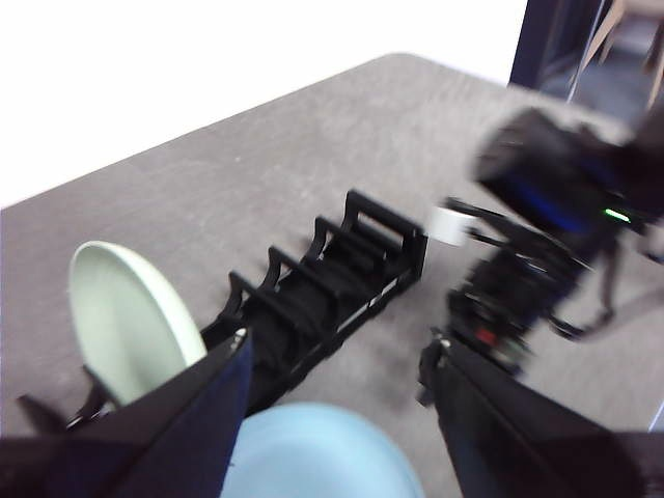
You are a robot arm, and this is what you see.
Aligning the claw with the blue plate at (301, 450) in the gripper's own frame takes 1.4 inches left and 9.8 inches down.
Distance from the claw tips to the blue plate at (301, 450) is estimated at 13.3 inches.
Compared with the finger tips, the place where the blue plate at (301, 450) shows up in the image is lower.
